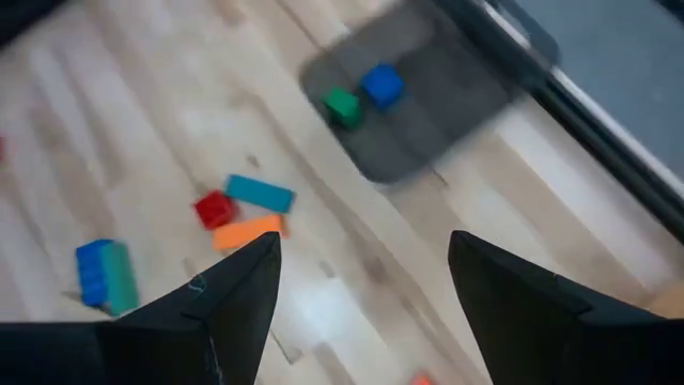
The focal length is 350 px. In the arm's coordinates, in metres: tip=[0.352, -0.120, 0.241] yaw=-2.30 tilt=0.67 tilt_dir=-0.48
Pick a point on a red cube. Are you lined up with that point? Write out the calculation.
Red cube: at (215, 208)
Spot straight below the gripper: (399, 279)
Error right in the image ≈ -0.185 m
Error up in the image ≈ 0.072 m
Image right, in the arm's axes = (cos(yaw), sin(yaw)) = (cos(-2.30), sin(-2.30)) = (-0.666, -0.746)
Image up, in the arm's axes = (-sin(yaw), cos(yaw)) = (0.746, -0.666)
Move = error right × image right + error up × image up = -0.185 × (-0.666, -0.746) + 0.072 × (0.746, -0.666) = (0.177, 0.090) m
New position = tip + move = (0.352, -0.120) + (0.177, 0.090) = (0.529, -0.030) m
Length of the move = √(0.177² + 0.090²) = 0.199 m
Lined up (within 0.02 m)? 0.199 ≥ 0.02, so no
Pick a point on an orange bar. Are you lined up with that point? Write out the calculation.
Orange bar: at (233, 234)
Spot straight below the gripper: (399, 279)
Error right in the image ≈ -0.166 m
Error up in the image ≈ 0.045 m
Image right, in the arm's axes = (cos(yaw), sin(yaw)) = (cos(-2.30), sin(-2.30)) = (-0.666, -0.746)
Image up, in the arm's axes = (-sin(yaw), cos(yaw)) = (0.746, -0.666)
Move = error right × image right + error up × image up = -0.166 × (-0.666, -0.746) + 0.045 × (0.746, -0.666) = (0.144, 0.094) m
New position = tip + move = (0.352, -0.120) + (0.144, 0.094) = (0.496, -0.026) m
Length of the move = √(0.144² + 0.094²) = 0.172 m
Lined up (within 0.02 m)? 0.172 ≥ 0.02, so no
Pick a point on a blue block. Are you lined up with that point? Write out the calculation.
Blue block: at (248, 190)
Spot straight below the gripper: (399, 279)
Error right in the image ≈ -0.153 m
Error up in the image ≈ 0.091 m
Image right, in the arm's axes = (cos(yaw), sin(yaw)) = (cos(-2.30), sin(-2.30)) = (-0.666, -0.746)
Image up, in the arm's axes = (-sin(yaw), cos(yaw)) = (0.746, -0.666)
Move = error right × image right + error up × image up = -0.153 × (-0.666, -0.746) + 0.091 × (0.746, -0.666) = (0.170, 0.054) m
New position = tip + move = (0.352, -0.120) + (0.170, 0.054) = (0.522, -0.066) m
Length of the move = √(0.170² + 0.054²) = 0.178 m
Lined up (within 0.02 m)? 0.178 ≥ 0.02, so no
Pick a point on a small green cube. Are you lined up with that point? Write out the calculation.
Small green cube: at (340, 102)
Spot straight below the gripper: (399, 279)
Error right in the image ≈ -0.049 m
Error up in the image ≈ 0.172 m
Image right, in the arm's axes = (cos(yaw), sin(yaw)) = (cos(-2.30), sin(-2.30)) = (-0.666, -0.746)
Image up, in the arm's axes = (-sin(yaw), cos(yaw)) = (0.746, -0.666)
Move = error right × image right + error up × image up = -0.049 × (-0.666, -0.746) + 0.172 × (0.746, -0.666) = (0.161, -0.078) m
New position = tip + move = (0.352, -0.120) + (0.161, -0.078) = (0.513, -0.198) m
Length of the move = √(0.161² + (-0.078)²) = 0.179 m
Lined up (within 0.02 m)? 0.179 ≥ 0.02, so no
